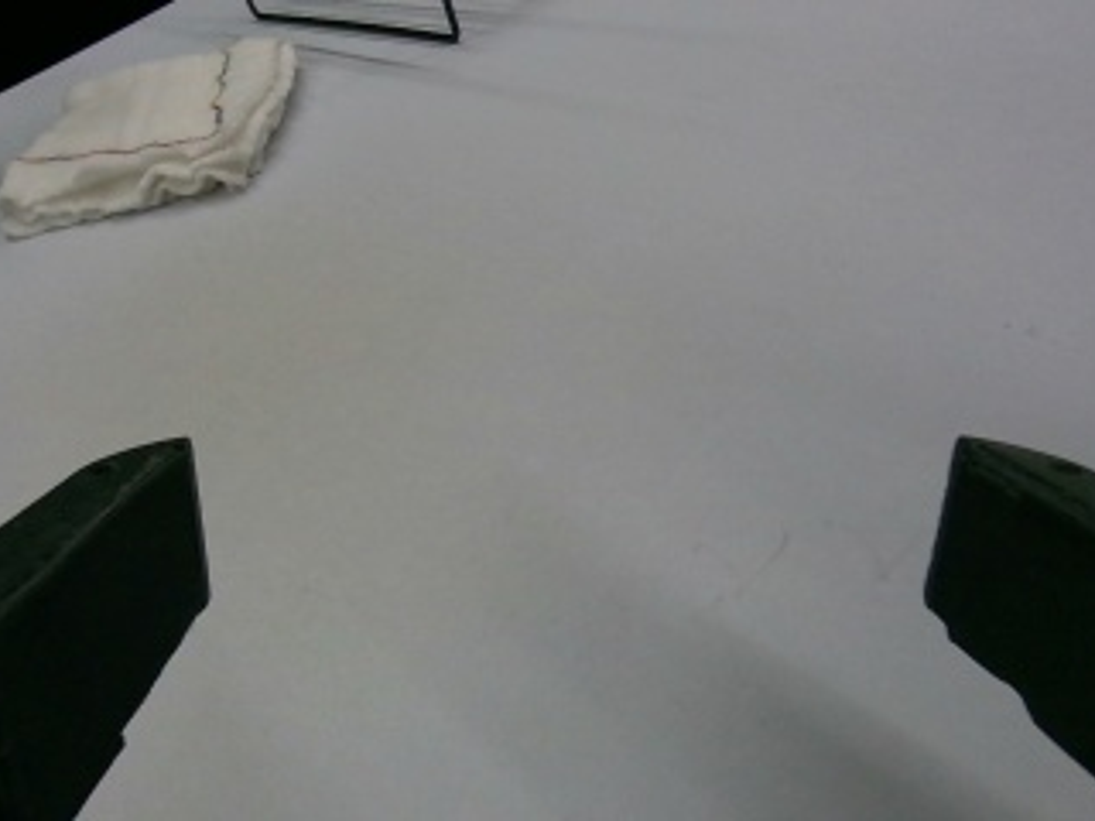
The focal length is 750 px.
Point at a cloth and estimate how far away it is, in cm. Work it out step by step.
Pixel: (155, 131)
Opposite edges: (9, 169), (288, 101)
Apparent size = √((288 − 9)² + (169 − 101)²) = 287 px
Actual size ≈ 14.6 cm
Distance = focal length × actual size ÷ apparent size = 750 × 14.6 ÷ 287 = 38.2 cm
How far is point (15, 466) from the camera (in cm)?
23.4
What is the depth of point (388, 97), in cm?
35.1
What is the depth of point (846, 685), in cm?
13.0
